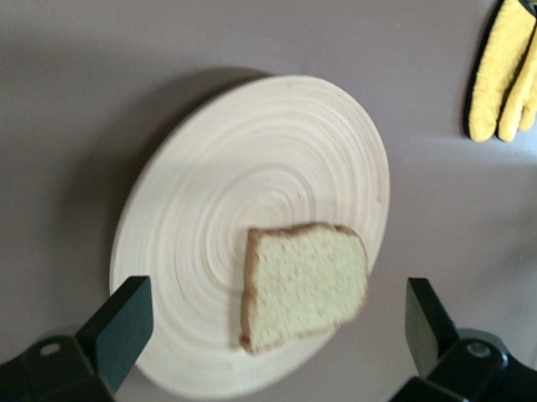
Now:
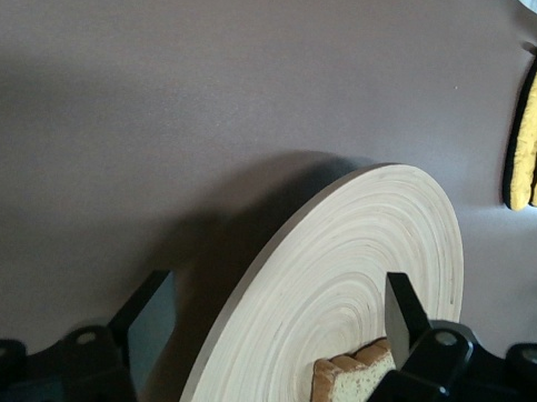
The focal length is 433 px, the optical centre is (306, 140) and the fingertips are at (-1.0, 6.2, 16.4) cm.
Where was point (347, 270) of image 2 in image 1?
[273, 161]
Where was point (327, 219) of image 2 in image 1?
[241, 113]
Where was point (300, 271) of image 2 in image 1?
[224, 152]
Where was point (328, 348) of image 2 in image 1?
[261, 220]
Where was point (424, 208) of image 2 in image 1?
[343, 117]
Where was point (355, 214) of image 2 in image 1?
[272, 115]
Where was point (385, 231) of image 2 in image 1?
[307, 133]
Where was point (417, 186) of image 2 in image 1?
[331, 97]
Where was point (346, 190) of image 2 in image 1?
[254, 91]
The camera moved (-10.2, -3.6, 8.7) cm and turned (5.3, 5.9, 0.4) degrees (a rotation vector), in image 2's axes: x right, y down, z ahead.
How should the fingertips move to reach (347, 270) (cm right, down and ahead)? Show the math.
In image 1: (273, 161)
Lens distortion: small
Corrected for the turn = (273, 161) rotated by (-5.3, -5.9, -0.4) degrees = (227, 202)
Shift in x = 227 - 347 = -120 px
Pixels from centre = 227 - 306 = -79 px
Depth = (focal length * move right - pixels from centre * move ahead) / shift = (433 * (-10.2) - (-79) * 8.7) / (-120) = (-4416.6 - (-687.3)) / (-120) = -3729.3 / (-120) = 31.1 cm
Right of the camera = (x - centre x) * depth / focal length = (347 - 306) * 31.1 / 433 = 2.9 cm
Down from the camera = (y - centre y) * depth / focal length = (270 - 140) * 31.1 / 433 = 9.3 cm
Offset = (right, down, depth) - fingertips = (2.9, 9.3, 31.1) - (-1.0, 6.2, 16.4) = (3.9, 3.1, 14.7) cm
Would closing now pinch that exact spot? no
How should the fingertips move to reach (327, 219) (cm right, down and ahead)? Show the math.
In image 1: (241, 113)
Lens distortion: small
Corrected for the turn = (241, 113) rotated by (-5.3, -5.9, -0.4) degrees = (195, 154)
Shift in x = 195 - 327 = -132 px
Pixels from centre = 195 - 306 = -111 px
Depth = (focal length * move right - pixels from centre * move ahead) / shift = (433 * (-10.2) - (-111) * 8.7) / (-132) = (-4416.6 - (-965.7)) / (-132) = -3450.9 / (-132) = 26.1 cm
Right of the camera = (x - centre x) * depth / focal length = (327 - 306) * 26.1 / 433 = 1.3 cm
Down from the camera = (y - centre y) * depth / focal length = (219 - 140) * 26.1 / 433 = 4.8 cm
Offset = (right, down, depth) - fingertips = (1.3, 4.8, 26.1) - (-1.0, 6.2, 16.4) = (2.3, -1.4, 9.7) cm
Would closing now pinch that exact spot? no
